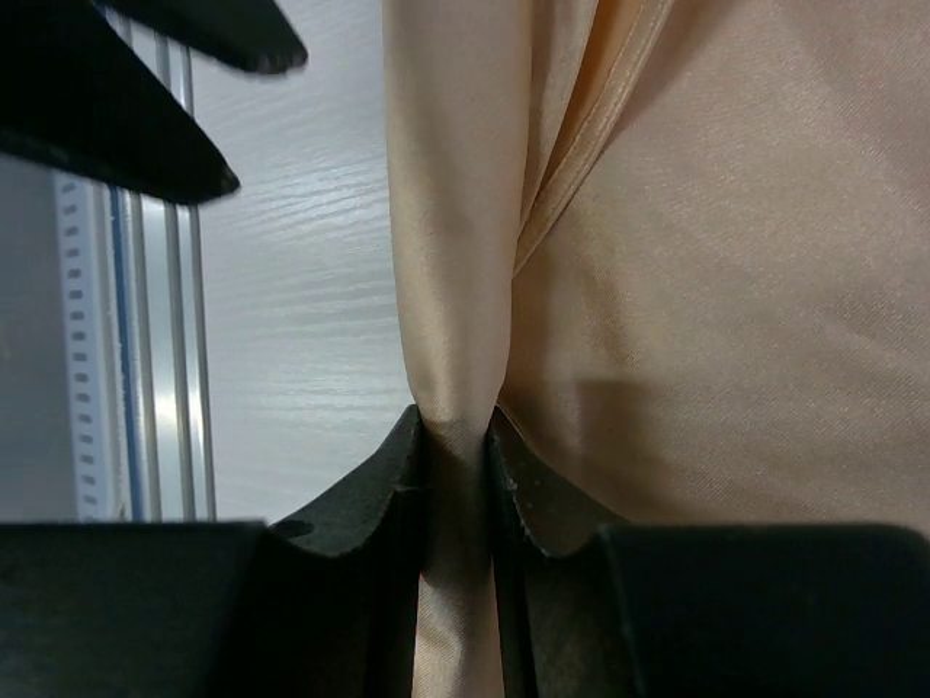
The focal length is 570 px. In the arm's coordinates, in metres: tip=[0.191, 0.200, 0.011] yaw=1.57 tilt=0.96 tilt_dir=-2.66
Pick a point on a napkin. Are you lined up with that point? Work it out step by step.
Napkin: at (696, 291)
Spot straight below the gripper: (473, 424)
Gap right in the image: about 0.058 m
Gap up in the image: about 0.034 m
Image right, in the arm's axes = (cos(yaw), sin(yaw)) = (cos(1.57), sin(1.57)) = (0.001, 1.000)
Image up, in the arm's axes = (-sin(yaw), cos(yaw)) = (-1.000, 0.001)
Move = gap right * image right + gap up * image up = 0.058 * (0.001, 1.000) + 0.034 * (-1.000, 0.001) = (-0.034, 0.058) m
Goal = tip + move = (0.191, 0.200) + (-0.034, 0.058) = (0.157, 0.258) m
Length of the move = sqrt((-0.034)^2 + 0.058^2) = 0.067 m
Lined up (within 0.02 m)? 0.067 >= 0.02, so no
